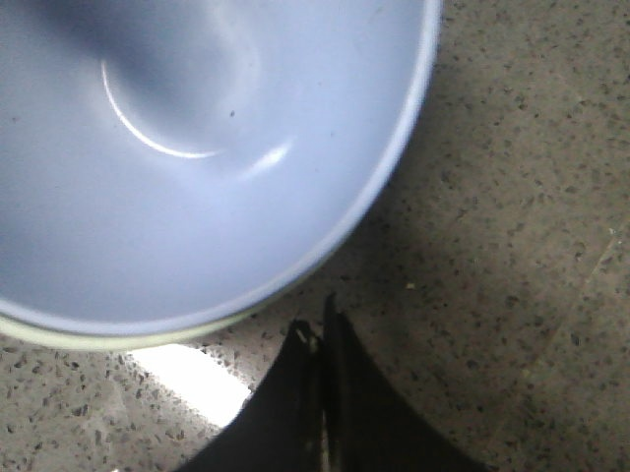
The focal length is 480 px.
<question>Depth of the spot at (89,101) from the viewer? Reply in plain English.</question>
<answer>Relative to the camera, the spot at (89,101) sits at a depth of 0.147 metres.</answer>
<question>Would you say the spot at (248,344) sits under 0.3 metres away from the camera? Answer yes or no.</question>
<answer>yes</answer>
